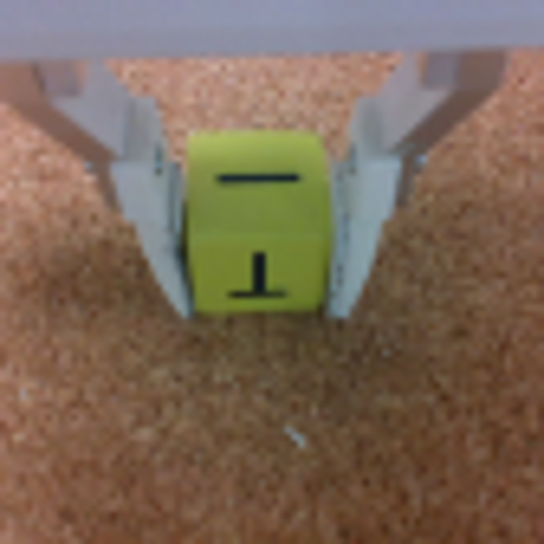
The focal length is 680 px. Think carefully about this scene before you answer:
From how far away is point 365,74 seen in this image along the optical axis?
0.788 feet

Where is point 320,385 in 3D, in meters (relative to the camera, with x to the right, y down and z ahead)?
(0.011, 0.029, 0.175)

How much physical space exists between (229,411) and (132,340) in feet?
0.11

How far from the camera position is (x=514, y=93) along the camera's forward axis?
23.9 cm

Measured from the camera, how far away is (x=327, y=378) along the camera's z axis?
17.6cm

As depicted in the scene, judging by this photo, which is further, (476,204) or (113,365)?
(476,204)

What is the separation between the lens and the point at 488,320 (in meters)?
0.19

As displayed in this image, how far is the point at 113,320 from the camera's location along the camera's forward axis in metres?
0.18

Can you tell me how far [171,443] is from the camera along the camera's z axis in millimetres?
165

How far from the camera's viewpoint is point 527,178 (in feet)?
0.71

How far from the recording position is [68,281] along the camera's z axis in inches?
7.41

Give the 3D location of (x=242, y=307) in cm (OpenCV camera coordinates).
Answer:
(-1.0, 0.9, 18.3)

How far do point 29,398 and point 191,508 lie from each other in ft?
0.16

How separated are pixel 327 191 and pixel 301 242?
16 mm

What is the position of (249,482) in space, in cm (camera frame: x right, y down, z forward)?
(-0.7, 4.9, 16.1)

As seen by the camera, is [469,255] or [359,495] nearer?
[359,495]

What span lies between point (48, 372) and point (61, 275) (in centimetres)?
2.9

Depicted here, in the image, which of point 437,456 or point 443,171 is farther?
point 443,171

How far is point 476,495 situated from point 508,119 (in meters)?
0.13

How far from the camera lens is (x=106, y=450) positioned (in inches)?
6.42
